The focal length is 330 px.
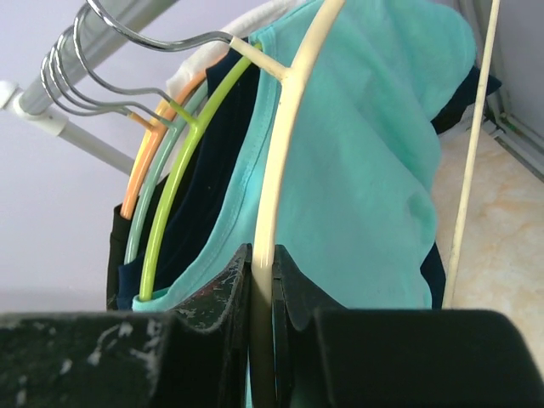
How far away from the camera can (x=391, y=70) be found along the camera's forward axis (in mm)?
311

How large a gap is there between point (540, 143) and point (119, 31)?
0.637 meters

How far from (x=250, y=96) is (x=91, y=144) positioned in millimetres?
223

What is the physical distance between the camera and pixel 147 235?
0.245 m

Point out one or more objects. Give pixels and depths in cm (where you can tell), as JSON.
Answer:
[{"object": "bare cream hanger", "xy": [285, 127]}, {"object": "teal t-shirt", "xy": [374, 170], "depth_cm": 31.9}, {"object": "green hanger", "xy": [172, 182]}]

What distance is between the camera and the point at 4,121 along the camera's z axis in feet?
1.554

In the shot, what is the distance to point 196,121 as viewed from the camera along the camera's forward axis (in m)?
0.221

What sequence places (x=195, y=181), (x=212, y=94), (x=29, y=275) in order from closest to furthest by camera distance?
(x=212, y=94) → (x=195, y=181) → (x=29, y=275)

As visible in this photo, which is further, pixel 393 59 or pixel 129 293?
pixel 393 59

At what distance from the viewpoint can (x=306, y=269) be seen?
0.903ft

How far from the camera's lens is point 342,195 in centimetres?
30.0

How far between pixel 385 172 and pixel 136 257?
23.8 centimetres

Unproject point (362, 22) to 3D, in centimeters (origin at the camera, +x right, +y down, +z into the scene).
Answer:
(7.7, -15.7, 28.0)

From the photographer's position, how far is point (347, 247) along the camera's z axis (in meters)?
0.318

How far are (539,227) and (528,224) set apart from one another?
0.013 m

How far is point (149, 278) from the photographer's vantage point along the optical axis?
0.702 feet

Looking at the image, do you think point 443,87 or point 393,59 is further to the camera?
point 443,87

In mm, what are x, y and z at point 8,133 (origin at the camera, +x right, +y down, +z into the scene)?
(-390, -108, 486)
